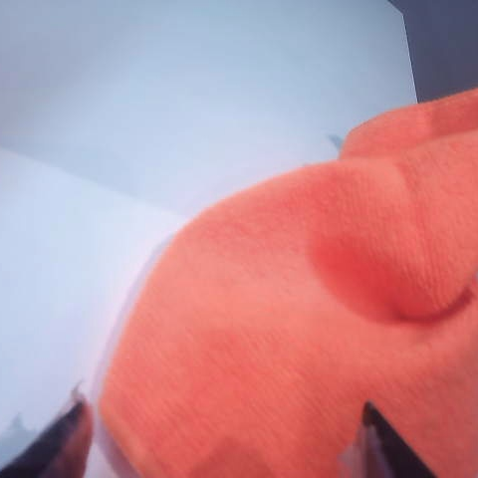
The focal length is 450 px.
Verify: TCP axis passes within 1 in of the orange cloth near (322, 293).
No
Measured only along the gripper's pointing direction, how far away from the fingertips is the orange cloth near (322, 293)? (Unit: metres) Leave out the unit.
0.088
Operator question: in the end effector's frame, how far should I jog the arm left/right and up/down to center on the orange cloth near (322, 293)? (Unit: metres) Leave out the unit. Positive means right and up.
(0.032, -0.030)
